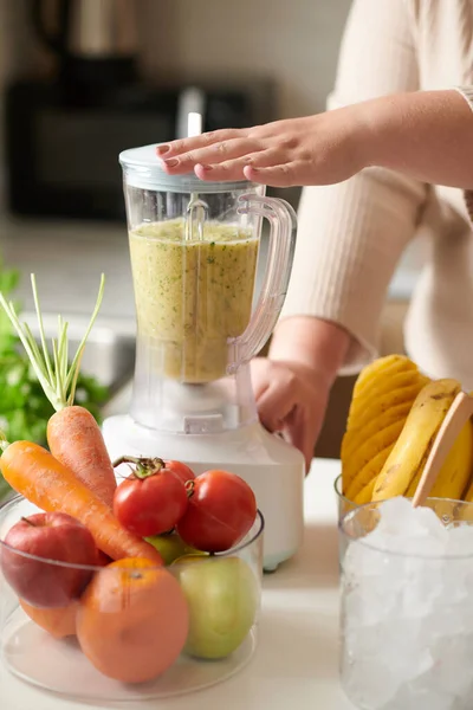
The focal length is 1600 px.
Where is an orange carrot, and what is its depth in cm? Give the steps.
Location: (82, 450)
Endpoints: (59, 410), (111, 505)
Size in pixels = sqrt((111 - 59)^2 + (505 - 410)^2) = 108 px
Real size ≈ 8.7 cm
Depth = focal length * real size / size in pixels = 1600 * 8.7 / 108 = 128.9 cm
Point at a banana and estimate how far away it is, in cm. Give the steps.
Location: (415, 439)
Endpoints: (383, 499), (447, 379)
Size in pixels = sqrt((447 - 383)^2 + (499 - 379)^2) = 136 px
Real size ≈ 11.2 cm
Depth = focal length * real size / size in pixels = 1600 * 11.2 / 136 = 131.8 cm
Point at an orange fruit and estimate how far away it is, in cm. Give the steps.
Location: (133, 620)
Endpoints: (127, 682), (140, 557)
Size in pixels = sqrt((140 - 127)^2 + (682 - 557)^2) = 126 px
Real size ≈ 8.8 cm
Depth = focal length * real size / size in pixels = 1600 * 8.8 / 126 = 111.7 cm
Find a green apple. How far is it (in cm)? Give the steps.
Location: (218, 604)
Endpoints: (215, 557), (219, 657)
Size in pixels = sqrt((219 - 215)^2 + (657 - 557)^2) = 100 px
Real size ≈ 7.3 cm
Depth = focal length * real size / size in pixels = 1600 * 7.3 / 100 = 116.8 cm
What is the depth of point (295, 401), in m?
1.521
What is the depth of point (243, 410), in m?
1.387
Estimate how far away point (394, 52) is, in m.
1.714
